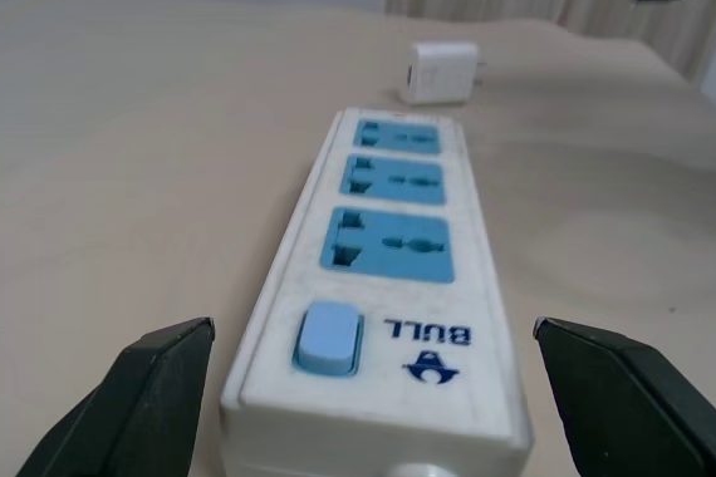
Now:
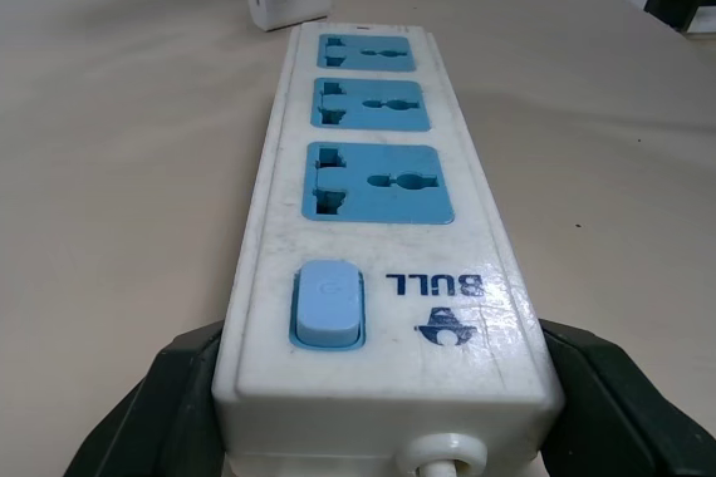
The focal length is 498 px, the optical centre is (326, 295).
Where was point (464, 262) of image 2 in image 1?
moved
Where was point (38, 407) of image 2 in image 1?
hidden
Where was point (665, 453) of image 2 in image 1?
on the gripper
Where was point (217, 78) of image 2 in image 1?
hidden
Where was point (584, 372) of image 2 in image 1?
on the gripper
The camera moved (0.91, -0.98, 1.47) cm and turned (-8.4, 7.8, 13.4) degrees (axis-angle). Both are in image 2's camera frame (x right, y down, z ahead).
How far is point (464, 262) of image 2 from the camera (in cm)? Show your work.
Same point in image 1: it moved, so can't triangulate
Depth: about 9.6 cm
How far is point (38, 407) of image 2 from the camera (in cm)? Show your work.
Same point in image 1: hidden, so can't triangulate
Depth: about 11.1 cm
